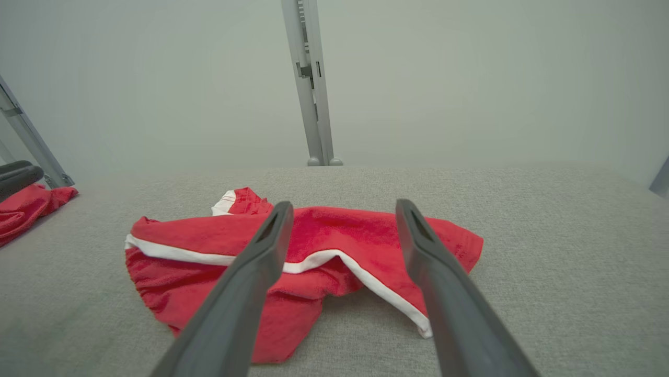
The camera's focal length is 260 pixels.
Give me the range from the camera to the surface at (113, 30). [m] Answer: Around 0.657 m.
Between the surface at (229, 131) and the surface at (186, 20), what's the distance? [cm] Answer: Roughly 29.2 cm in a straight line.
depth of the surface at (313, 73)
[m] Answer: Looks like 0.646 m.
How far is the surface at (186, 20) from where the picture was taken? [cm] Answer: Its depth is about 62.6 cm.
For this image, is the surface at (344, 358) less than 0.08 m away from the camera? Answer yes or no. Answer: No
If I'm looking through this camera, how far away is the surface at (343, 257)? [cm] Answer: Depth: 18.2 cm.
